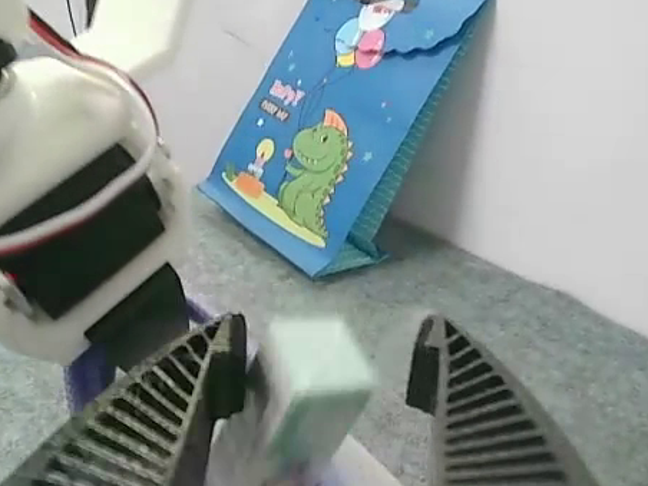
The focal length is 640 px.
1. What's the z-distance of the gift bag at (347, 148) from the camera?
0.544 m.
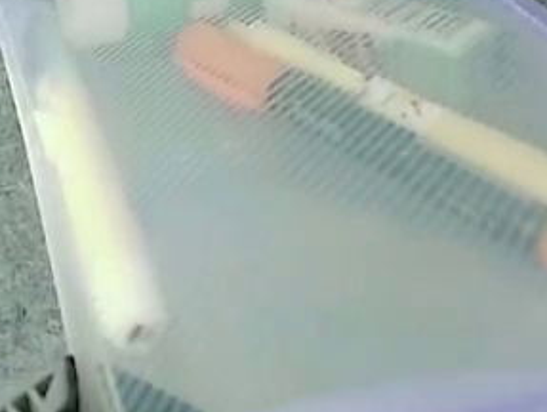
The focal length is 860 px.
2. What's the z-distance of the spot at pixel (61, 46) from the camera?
0.204 m.
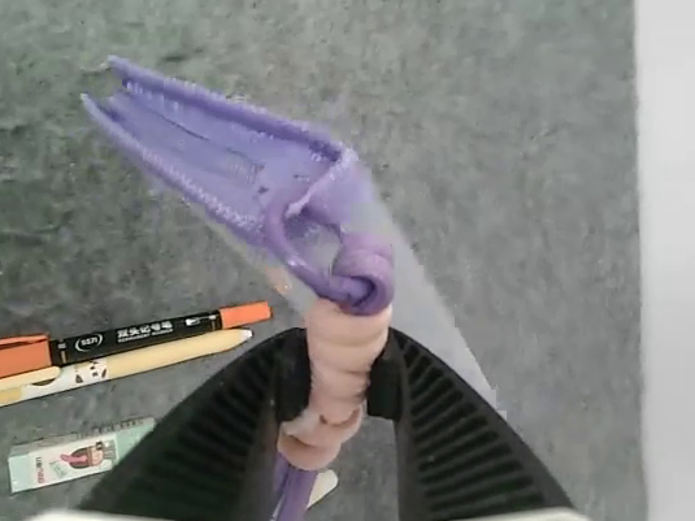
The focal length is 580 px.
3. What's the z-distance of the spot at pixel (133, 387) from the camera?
0.291 m.
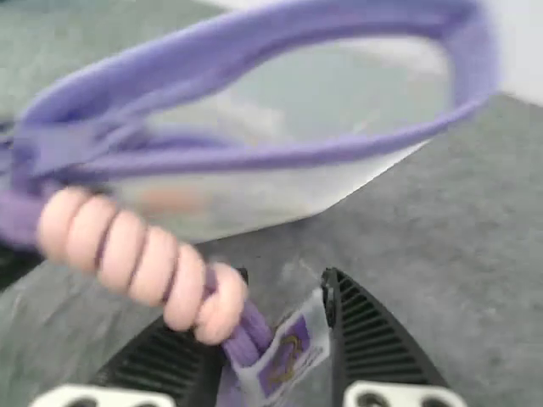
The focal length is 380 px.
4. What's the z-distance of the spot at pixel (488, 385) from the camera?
0.243 m.
